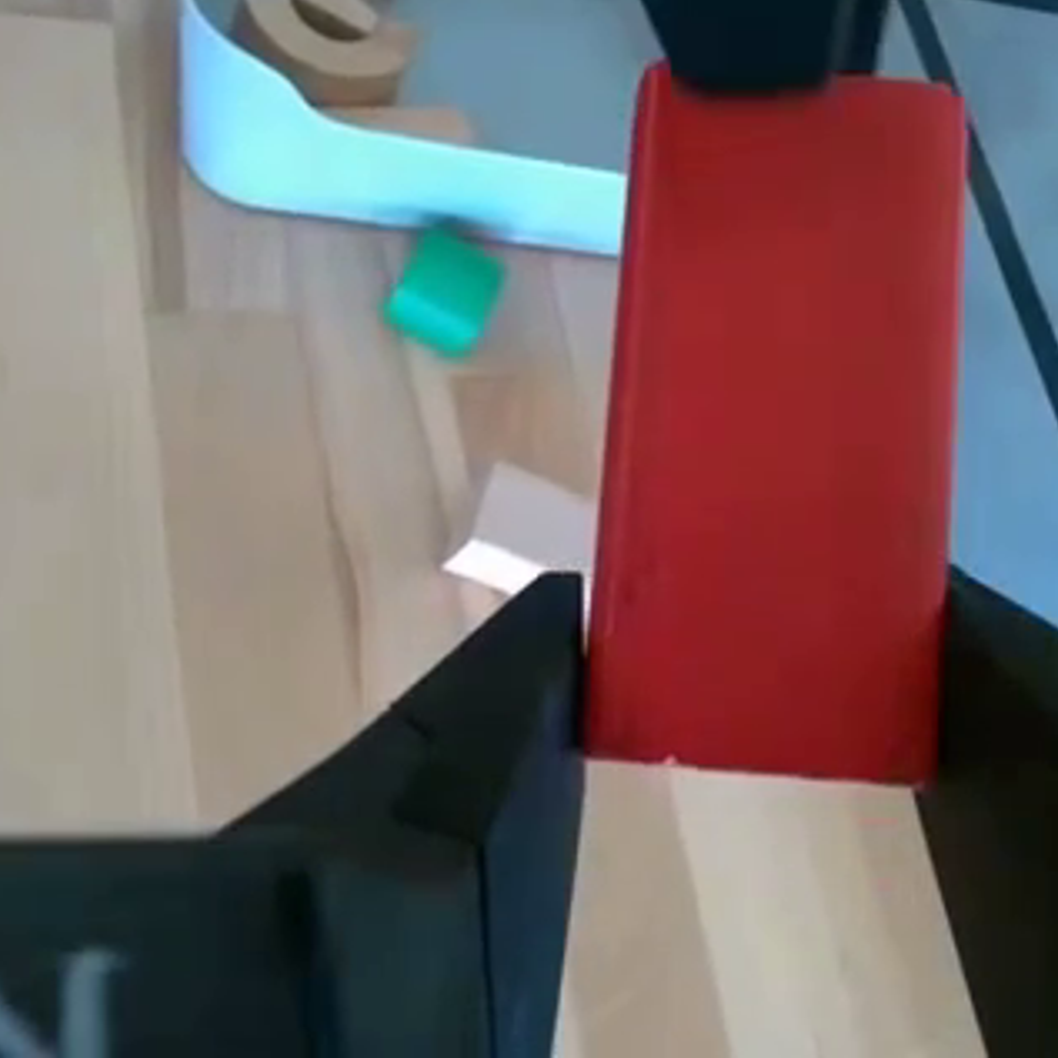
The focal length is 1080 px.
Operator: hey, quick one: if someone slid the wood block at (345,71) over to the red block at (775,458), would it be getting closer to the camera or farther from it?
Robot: closer
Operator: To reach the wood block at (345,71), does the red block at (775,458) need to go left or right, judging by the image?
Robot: left
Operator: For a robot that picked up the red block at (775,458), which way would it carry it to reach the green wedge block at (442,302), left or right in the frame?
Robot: left
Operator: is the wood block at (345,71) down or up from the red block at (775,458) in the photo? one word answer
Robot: up
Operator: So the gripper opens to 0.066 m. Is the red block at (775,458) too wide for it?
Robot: no
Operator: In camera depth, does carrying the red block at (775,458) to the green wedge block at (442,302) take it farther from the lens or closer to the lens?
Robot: farther
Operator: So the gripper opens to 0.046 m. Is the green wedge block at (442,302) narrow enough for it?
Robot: yes
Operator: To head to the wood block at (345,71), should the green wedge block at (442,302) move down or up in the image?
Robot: up
